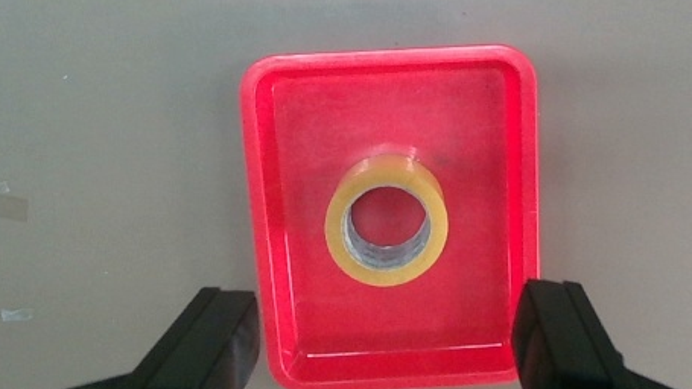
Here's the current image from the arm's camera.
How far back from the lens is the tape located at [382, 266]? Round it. About 54 centimetres
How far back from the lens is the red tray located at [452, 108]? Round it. About 56 centimetres
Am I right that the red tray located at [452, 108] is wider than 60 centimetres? No
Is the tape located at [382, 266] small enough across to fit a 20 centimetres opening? Yes
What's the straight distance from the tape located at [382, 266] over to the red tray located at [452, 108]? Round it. About 16 centimetres
